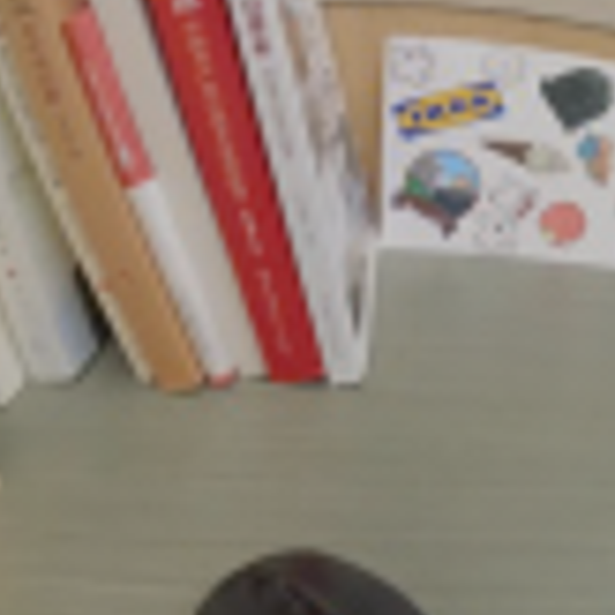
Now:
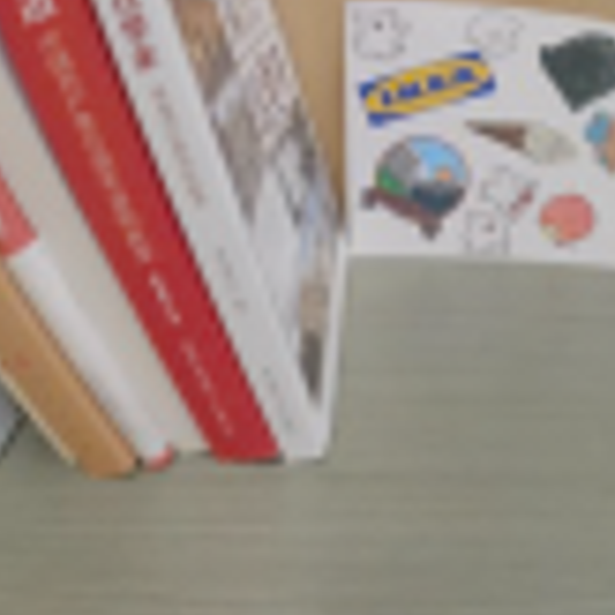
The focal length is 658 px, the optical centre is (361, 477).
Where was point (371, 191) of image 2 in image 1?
[400, 194]
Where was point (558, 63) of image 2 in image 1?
[556, 92]
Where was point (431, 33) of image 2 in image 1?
[452, 65]
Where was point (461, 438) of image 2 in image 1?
[472, 377]
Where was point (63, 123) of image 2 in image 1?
[192, 89]
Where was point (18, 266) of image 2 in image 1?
[137, 196]
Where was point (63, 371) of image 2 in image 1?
[157, 289]
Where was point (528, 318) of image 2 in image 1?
[528, 299]
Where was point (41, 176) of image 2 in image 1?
[167, 128]
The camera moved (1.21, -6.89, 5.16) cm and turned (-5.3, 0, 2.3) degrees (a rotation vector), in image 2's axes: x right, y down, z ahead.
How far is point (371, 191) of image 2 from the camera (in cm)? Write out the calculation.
In image 1: (400, 194)
Lens distortion: too large to triangulate
Estimated depth ~ 33.8 cm
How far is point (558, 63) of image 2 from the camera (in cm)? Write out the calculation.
In image 1: (556, 92)
Lens distortion: too large to triangulate
Estimated depth ~ 28.4 cm
